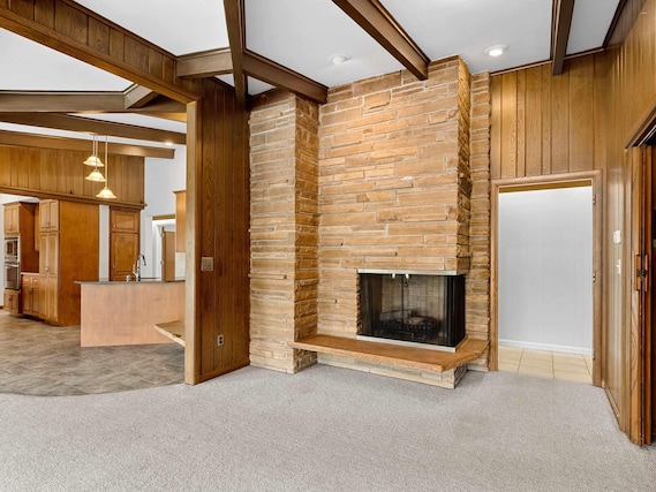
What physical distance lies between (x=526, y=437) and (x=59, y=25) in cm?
383

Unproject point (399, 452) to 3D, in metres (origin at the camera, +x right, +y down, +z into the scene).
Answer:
(0.41, 1.18, 2.27)

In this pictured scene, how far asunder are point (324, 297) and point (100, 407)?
2053 millimetres

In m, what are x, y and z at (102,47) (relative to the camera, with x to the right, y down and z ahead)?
(-1.53, -1.34, 2.76)

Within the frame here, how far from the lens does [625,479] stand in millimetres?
1951

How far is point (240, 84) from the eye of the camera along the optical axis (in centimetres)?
342

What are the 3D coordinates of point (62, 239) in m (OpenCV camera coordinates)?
(-4.32, -0.11, 6.68)

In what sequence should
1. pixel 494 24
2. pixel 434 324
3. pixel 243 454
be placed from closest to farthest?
pixel 243 454, pixel 494 24, pixel 434 324

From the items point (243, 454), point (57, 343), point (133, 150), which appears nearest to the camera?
point (243, 454)

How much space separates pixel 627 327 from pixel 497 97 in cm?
230

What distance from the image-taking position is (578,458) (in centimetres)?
216

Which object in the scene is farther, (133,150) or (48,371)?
(133,150)

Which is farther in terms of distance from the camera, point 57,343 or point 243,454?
point 57,343

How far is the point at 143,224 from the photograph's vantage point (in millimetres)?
7761

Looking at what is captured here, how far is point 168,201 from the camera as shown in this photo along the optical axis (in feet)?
24.1

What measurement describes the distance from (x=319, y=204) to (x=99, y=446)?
2654mm

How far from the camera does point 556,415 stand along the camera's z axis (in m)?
2.72

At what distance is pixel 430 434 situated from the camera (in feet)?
8.09

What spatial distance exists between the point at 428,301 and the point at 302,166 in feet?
5.72

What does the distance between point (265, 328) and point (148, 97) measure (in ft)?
8.02

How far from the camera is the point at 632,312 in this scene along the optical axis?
233 cm

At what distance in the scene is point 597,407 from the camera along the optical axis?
9.33 feet
